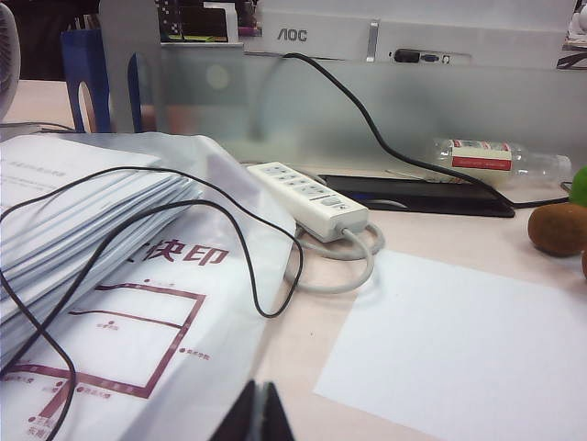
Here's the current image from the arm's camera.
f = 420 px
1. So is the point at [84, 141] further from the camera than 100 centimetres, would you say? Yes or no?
no
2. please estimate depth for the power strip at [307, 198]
47.3 centimetres
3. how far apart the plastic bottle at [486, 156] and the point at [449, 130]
7.9 centimetres
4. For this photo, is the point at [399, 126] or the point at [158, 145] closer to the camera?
the point at [158, 145]
